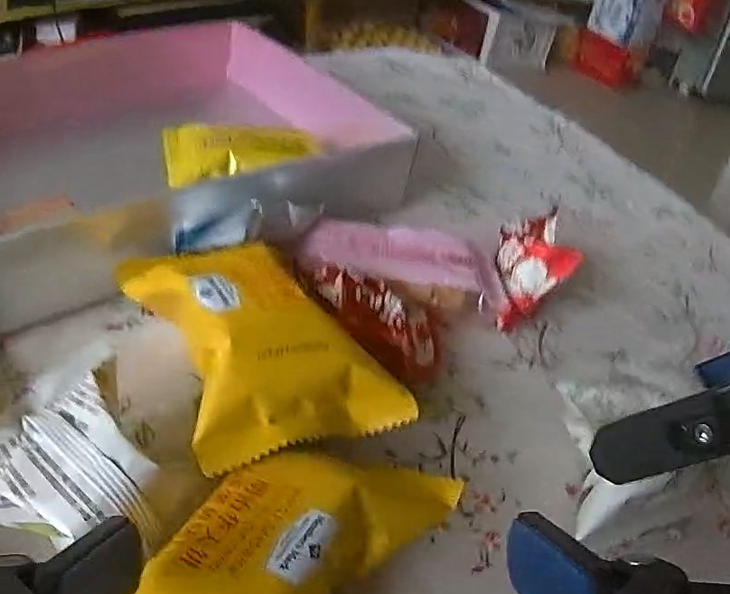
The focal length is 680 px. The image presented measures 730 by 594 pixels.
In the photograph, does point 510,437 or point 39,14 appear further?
point 39,14

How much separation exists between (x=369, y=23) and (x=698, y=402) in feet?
4.927

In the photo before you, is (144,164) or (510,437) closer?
(510,437)

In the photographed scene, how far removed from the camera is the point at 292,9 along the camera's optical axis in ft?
4.202

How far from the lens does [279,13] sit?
4.127 feet

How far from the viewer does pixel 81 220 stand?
0.243 m

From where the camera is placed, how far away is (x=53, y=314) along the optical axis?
260mm

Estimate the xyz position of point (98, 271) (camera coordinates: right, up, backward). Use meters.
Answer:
(-0.110, 0.012, -0.264)

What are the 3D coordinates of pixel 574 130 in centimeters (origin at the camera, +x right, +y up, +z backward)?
(17.5, 14.1, -53.6)

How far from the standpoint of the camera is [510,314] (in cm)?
31.2

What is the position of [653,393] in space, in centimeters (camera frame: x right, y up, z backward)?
(9.8, -3.1, -21.2)

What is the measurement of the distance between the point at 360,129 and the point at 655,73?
1.796 m

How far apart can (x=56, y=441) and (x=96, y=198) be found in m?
0.185

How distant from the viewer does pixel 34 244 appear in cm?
23.4

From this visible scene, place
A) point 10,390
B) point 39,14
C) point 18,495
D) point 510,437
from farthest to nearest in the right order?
1. point 39,14
2. point 510,437
3. point 10,390
4. point 18,495

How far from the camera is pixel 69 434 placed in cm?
17.8

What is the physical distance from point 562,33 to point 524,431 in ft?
5.455

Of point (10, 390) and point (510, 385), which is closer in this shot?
point (10, 390)

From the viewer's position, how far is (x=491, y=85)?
578mm

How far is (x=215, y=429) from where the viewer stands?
19.1 cm

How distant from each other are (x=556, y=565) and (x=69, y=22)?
1.142 metres

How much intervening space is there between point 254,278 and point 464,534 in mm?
114

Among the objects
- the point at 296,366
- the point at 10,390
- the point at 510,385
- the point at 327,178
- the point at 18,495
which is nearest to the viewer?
the point at 18,495
